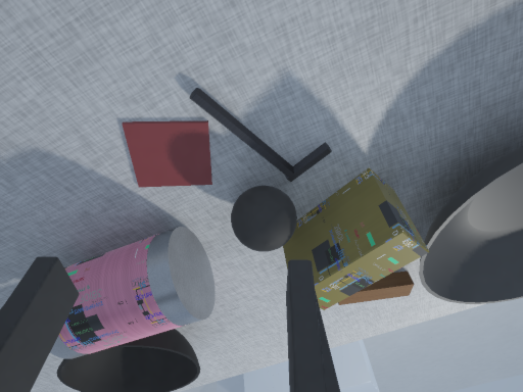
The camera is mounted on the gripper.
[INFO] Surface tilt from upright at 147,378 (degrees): 28 degrees
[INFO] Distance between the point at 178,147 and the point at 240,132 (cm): 4 cm
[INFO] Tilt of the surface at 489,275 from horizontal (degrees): 45 degrees
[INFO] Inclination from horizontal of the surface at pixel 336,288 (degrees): 0 degrees
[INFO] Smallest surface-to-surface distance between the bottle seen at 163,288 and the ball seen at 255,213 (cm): 4 cm
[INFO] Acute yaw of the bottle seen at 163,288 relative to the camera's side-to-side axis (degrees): 21 degrees
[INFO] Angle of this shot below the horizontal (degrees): 46 degrees
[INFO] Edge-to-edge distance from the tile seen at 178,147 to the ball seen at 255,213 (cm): 2 cm
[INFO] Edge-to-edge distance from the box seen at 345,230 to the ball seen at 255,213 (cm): 2 cm
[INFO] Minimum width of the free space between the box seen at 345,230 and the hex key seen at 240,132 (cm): 3 cm
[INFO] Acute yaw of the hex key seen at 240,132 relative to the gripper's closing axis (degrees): 47 degrees
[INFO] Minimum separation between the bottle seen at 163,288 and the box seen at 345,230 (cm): 6 cm
